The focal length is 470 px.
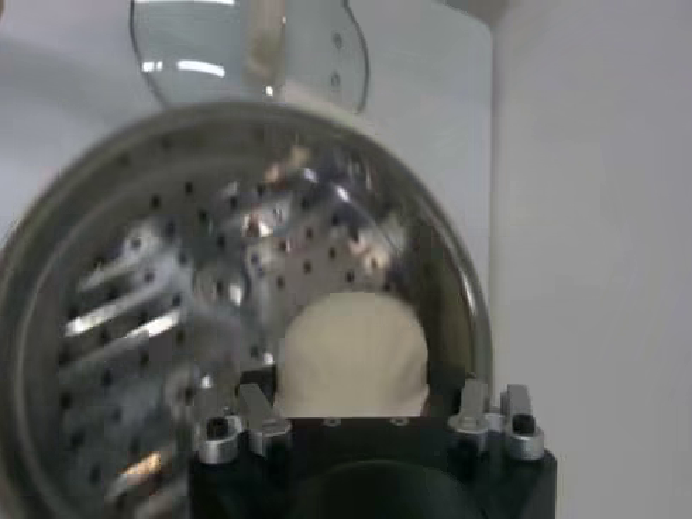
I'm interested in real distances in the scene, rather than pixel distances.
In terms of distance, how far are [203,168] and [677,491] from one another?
46.2cm

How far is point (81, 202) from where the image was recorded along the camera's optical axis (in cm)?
27.4

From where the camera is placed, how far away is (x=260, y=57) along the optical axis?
53.6 centimetres

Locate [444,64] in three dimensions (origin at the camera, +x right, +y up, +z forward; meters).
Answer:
(0.141, 0.279, 0.671)

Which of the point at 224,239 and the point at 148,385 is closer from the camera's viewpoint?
the point at 148,385

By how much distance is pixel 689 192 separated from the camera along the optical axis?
0.428 meters

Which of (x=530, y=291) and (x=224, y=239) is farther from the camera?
(x=530, y=291)

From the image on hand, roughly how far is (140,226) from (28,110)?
0.245m

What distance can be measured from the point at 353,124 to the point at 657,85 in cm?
34.5

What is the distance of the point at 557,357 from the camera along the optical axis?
51.3 cm

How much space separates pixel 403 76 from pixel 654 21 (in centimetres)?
28.2

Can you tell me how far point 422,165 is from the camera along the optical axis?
611mm

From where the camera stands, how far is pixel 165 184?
330mm

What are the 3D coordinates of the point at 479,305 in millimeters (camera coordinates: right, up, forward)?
(93, -32, 327)

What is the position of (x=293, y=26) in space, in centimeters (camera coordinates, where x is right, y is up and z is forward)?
(-6.6, 29.3, 58.5)

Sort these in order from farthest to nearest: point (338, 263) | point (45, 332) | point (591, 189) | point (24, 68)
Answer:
1. point (591, 189)
2. point (24, 68)
3. point (338, 263)
4. point (45, 332)

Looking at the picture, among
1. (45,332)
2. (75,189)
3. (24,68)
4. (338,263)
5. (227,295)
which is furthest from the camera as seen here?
(24,68)

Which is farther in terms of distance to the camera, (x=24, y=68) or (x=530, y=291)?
(x=530, y=291)

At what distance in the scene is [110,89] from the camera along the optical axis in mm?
481

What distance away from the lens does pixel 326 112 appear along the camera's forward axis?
33.9 centimetres

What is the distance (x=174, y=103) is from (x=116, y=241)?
0.825 feet

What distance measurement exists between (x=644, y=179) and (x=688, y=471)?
26.8 centimetres

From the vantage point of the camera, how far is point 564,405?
0.489m
